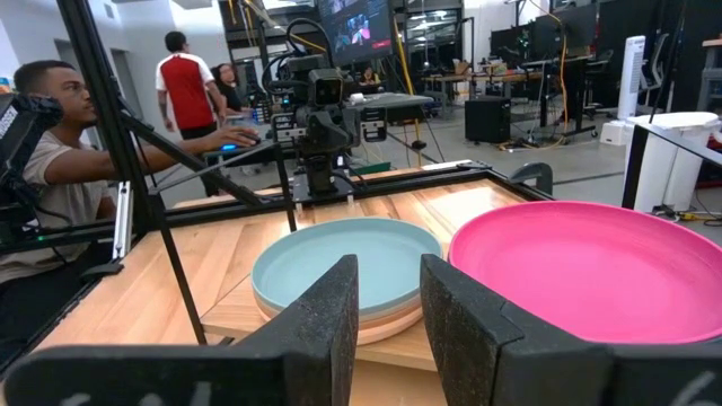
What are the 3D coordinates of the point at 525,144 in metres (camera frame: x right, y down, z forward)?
(1.767, -0.648, 3.872)

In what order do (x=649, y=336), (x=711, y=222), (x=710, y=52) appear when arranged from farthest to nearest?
1. (x=710, y=52)
2. (x=711, y=222)
3. (x=649, y=336)

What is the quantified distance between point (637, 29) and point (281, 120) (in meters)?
4.485

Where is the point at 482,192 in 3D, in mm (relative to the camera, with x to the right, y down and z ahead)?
(242, -27, 716)

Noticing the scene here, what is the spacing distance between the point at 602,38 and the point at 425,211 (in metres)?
4.242

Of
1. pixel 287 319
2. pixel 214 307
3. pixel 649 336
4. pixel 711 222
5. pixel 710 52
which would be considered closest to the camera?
pixel 287 319

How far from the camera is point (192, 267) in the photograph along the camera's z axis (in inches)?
21.46

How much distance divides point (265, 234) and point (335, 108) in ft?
0.811

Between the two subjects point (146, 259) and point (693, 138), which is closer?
point (146, 259)

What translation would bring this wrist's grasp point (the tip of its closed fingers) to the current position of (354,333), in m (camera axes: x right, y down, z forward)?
(-0.011, 0.014, -0.017)

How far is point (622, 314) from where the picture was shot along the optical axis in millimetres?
249

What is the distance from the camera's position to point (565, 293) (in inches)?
11.15

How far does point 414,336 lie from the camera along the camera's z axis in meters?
0.287

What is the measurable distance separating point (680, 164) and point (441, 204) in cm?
229.4

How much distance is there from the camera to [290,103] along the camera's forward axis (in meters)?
0.559

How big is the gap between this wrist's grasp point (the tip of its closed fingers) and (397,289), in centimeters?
21.9

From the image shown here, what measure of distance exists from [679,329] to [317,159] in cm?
59.4

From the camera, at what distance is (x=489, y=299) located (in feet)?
0.248

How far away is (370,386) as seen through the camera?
12.10 inches

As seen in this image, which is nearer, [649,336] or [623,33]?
[649,336]

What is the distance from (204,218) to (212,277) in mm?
243

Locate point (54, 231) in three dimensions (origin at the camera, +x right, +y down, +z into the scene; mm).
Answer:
(-594, 50, 709)

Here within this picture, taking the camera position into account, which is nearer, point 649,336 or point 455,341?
point 455,341

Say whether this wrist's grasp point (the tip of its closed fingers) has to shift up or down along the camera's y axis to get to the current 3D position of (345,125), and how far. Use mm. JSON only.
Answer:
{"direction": "up", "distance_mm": 135}

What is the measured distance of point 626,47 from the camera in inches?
138.49

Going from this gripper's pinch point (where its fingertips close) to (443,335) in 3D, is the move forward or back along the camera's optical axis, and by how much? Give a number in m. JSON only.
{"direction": "back", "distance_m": 0.025}

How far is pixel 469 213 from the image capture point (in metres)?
0.627
